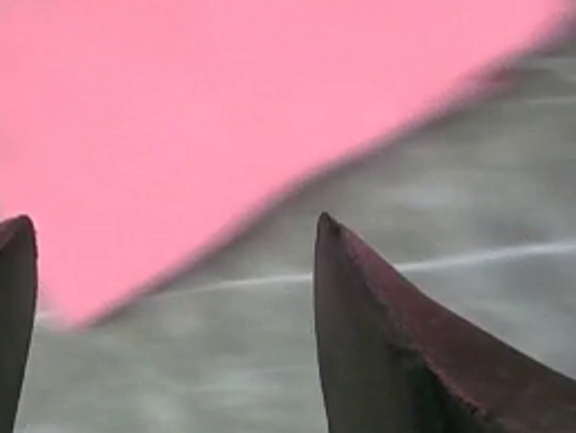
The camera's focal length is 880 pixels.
Taking depth into account, the point at (304,148) and the point at (213,39) are 4.7 centimetres apart.
The distance between the camera and the point at (48,260) comes out to 32.9 centimetres.
The vector from the point at (36,190) to the point at (48,260) has a length of 2.8 centimetres.
Along the camera's viewing axis, the point at (110,248) is 32.1 centimetres out.
Of the point at (181,387) and the point at (304,148), the camera is closer to the point at (304,148).
